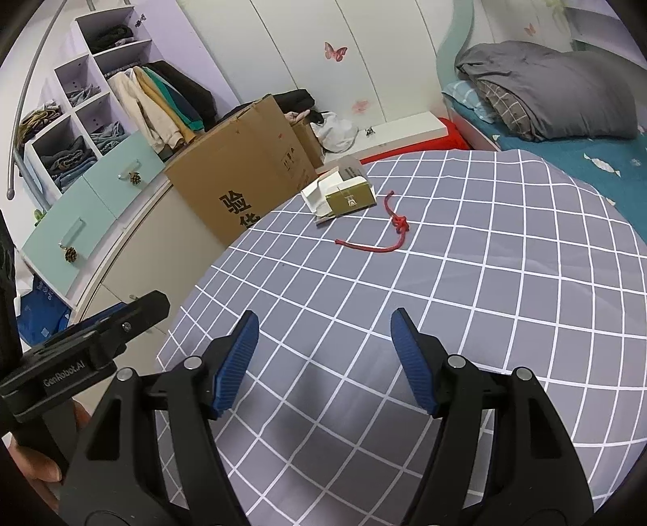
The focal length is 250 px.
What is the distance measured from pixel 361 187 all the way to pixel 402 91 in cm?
125.1

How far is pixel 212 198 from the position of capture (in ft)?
2.946

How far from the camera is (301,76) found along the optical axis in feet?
3.684

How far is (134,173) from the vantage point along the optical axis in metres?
0.759

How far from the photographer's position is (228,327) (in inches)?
9.38

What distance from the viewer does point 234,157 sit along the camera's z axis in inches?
30.07

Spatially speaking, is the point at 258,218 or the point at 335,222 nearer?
the point at 335,222

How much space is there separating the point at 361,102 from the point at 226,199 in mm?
911

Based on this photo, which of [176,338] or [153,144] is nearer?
[176,338]

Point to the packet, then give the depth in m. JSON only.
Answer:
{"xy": [342, 194], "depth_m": 0.262}

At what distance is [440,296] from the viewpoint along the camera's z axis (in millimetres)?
167

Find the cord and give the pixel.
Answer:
(401,224)

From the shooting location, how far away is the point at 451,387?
0.063 meters

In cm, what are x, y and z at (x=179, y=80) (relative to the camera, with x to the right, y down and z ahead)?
(-77.1, -89.5, 92.5)

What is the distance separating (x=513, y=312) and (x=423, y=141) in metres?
1.112

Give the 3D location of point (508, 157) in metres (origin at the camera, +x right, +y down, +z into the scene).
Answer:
(0.220, -0.111, 0.225)

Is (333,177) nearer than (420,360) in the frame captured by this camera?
No

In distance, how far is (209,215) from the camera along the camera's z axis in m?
0.963

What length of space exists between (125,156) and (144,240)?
0.390m
